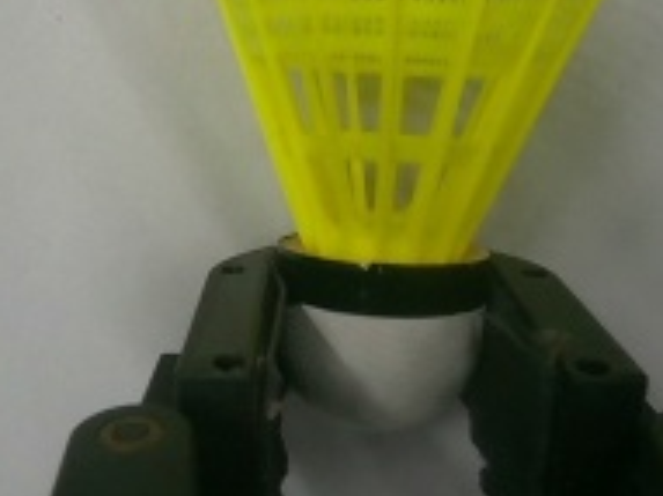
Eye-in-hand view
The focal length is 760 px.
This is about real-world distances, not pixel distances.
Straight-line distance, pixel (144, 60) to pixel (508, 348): 6.9 centimetres.
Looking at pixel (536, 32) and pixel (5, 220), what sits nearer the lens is pixel (536, 32).
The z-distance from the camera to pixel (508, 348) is 8.4 centimetres.
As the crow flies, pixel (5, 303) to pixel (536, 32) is 8.2 centimetres.
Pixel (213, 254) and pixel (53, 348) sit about 2.8 centimetres from each other.
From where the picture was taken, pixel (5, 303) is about 11.0 centimetres away.
